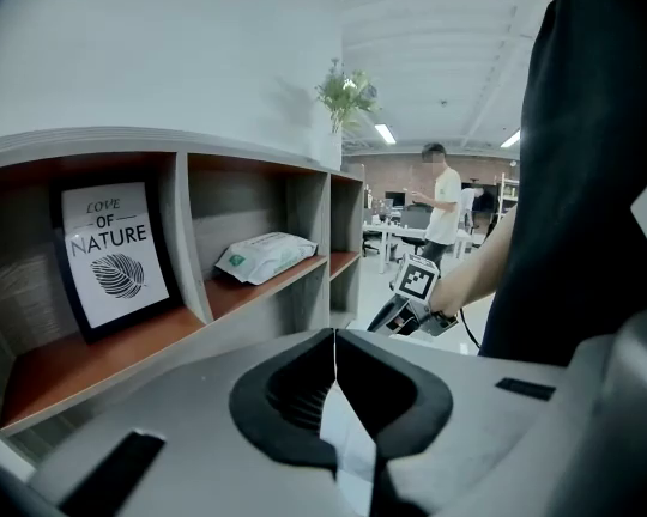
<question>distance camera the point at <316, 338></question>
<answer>about 0.3 ft</answer>
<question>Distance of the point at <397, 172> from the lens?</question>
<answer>about 14.0 ft</answer>
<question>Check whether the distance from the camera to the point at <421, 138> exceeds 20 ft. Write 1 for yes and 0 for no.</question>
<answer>0</answer>
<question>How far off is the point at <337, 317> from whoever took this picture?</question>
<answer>about 2.5 ft</answer>
